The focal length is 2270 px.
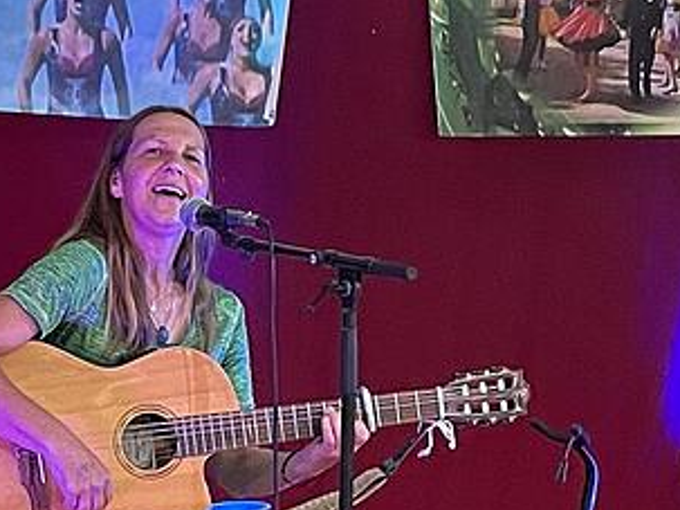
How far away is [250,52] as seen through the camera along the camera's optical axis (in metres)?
5.96

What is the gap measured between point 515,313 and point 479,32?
2.75 ft

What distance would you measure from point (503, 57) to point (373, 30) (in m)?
0.39

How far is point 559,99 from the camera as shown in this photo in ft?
21.2

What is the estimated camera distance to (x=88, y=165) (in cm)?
591

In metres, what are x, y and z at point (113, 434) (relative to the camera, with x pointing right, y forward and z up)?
(-0.41, 4.05, -0.32)

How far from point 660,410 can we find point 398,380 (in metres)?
0.89

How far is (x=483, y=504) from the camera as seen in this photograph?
21.6ft

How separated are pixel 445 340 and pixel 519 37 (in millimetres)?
885

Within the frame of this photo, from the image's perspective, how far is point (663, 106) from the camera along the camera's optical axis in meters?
6.59

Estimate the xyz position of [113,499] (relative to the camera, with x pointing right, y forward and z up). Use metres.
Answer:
(-0.40, 3.98, -0.43)

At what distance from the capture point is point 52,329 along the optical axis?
4097mm

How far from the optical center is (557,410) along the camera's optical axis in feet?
21.8

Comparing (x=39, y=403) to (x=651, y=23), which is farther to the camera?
(x=651, y=23)

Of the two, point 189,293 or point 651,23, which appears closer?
point 189,293

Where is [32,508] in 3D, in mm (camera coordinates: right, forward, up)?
(-535, 3935, -441)

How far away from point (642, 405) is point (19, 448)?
126 inches

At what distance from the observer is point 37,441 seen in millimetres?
3918

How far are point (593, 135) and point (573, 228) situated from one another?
29 cm

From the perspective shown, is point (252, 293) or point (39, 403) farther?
point (252, 293)

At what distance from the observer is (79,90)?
5743 mm
